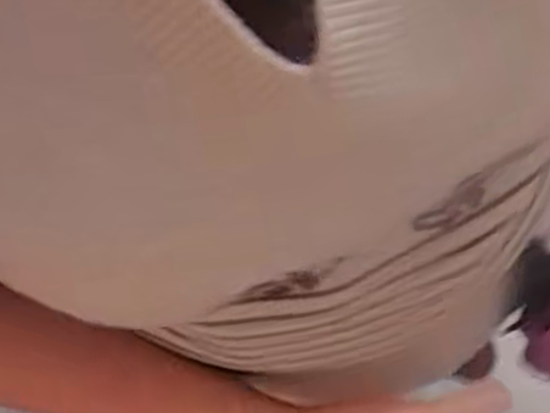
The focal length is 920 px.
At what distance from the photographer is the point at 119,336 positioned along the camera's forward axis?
1.667 feet

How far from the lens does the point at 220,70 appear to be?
278mm

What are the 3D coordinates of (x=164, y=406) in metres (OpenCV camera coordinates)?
(-0.056, 0.105, 0.499)

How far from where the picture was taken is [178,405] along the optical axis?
0.500 metres

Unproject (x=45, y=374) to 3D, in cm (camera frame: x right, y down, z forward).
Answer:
(-11.4, 8.5, 49.1)

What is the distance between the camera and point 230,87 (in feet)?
0.929

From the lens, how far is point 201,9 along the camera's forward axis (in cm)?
26.5

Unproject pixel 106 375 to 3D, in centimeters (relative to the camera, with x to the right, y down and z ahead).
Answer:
(-8.6, 8.8, 49.9)

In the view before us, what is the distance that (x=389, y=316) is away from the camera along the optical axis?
44.2cm

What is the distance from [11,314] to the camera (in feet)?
1.624

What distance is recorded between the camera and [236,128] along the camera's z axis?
296mm

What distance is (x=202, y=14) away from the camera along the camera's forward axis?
26.6 cm
